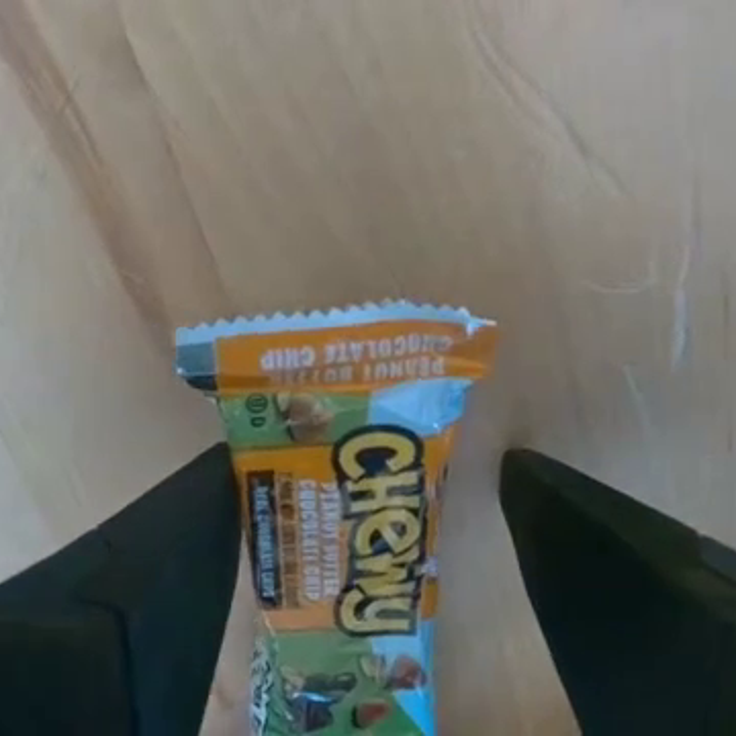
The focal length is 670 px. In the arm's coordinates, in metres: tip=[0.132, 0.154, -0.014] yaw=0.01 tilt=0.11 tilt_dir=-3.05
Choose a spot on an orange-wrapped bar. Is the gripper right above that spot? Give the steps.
Orange-wrapped bar: pixel (344, 411)
Where the gripper would land: (387, 483)
Offset right in the picture: about -0.006 m
Offset up in the picture: about 0.021 m
Picture right, in the arm's axes = (cos(yaw), sin(yaw)) = (cos(0.01), sin(0.01)) = (1.000, 0.010)
Picture up, in the arm's axes = (-sin(yaw), cos(yaw)) = (-0.010, 1.000)
Move = offset right * picture right + offset up * picture up = -0.006 * (1.000, 0.010) + 0.021 * (-0.010, 1.000) = (-0.006, 0.021) m
Target = tip + move = (0.132, 0.154) + (-0.006, 0.021) = (0.126, 0.175) m
Length of the move = sqrt((-0.006)^2 + 0.021^2) = 0.022 m
Lined up (within 0.02 m)? 0.022 >= 0.02, so no
